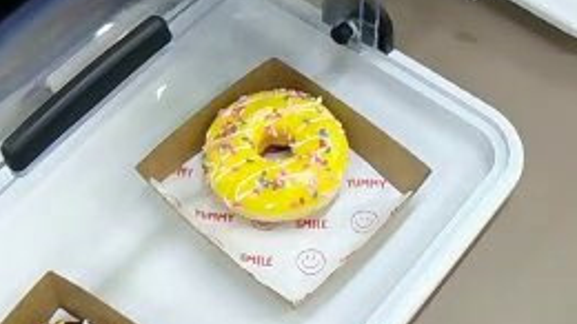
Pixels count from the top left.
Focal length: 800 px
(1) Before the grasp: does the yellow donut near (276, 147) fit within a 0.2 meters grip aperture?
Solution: Yes.
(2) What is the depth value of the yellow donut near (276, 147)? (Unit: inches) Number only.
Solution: 20.4
